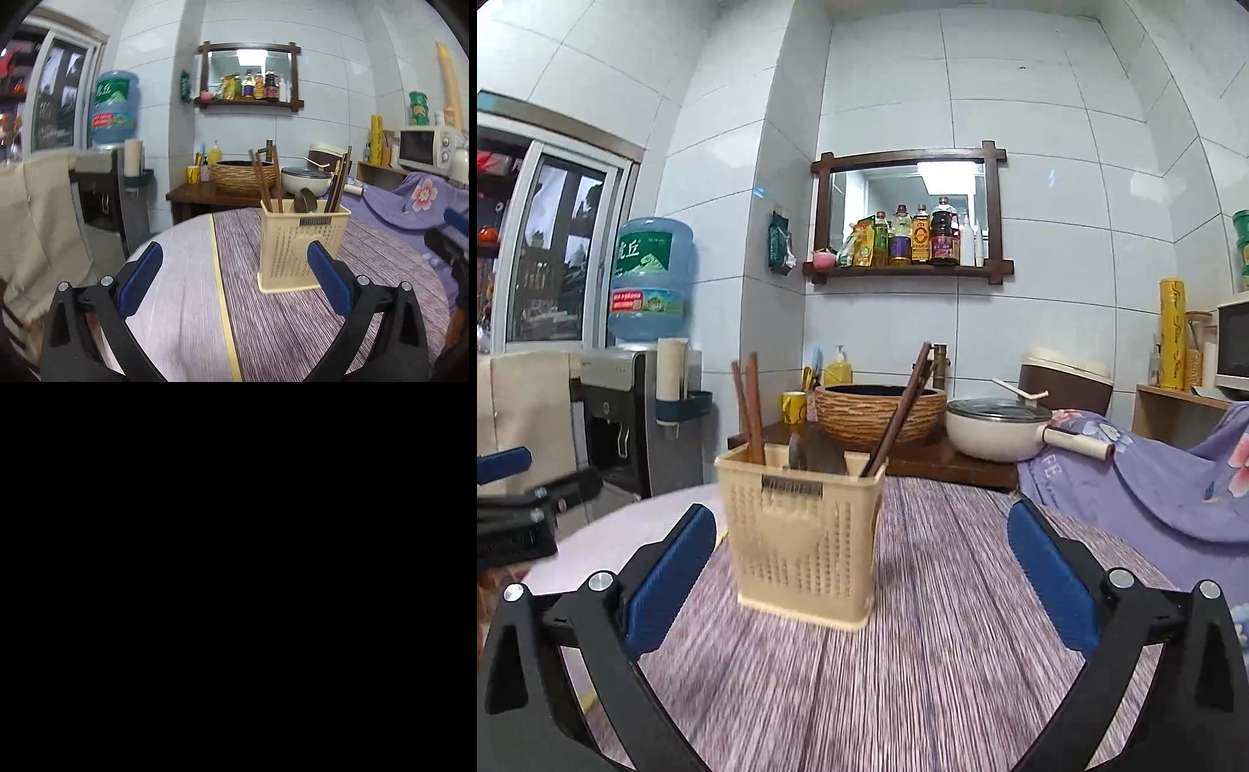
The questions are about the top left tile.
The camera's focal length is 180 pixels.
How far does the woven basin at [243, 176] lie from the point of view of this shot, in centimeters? 85.9 cm
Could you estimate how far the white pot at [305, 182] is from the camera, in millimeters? 818 mm
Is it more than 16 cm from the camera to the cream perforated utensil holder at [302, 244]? Yes
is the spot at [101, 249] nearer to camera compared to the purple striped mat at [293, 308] No
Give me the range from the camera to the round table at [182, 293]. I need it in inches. 10.5 in
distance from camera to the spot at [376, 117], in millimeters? 908 mm
